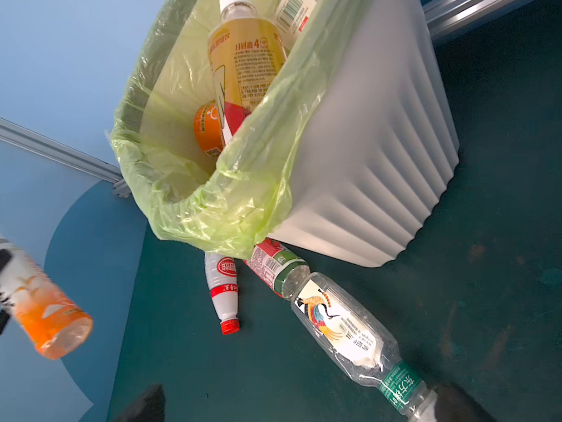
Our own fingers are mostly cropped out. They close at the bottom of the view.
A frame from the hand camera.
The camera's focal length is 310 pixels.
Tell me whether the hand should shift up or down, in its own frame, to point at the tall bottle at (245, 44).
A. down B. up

B

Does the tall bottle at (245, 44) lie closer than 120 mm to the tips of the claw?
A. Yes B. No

B

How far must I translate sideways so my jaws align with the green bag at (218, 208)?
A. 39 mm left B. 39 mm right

A

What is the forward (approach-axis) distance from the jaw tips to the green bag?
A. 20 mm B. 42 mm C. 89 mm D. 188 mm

C

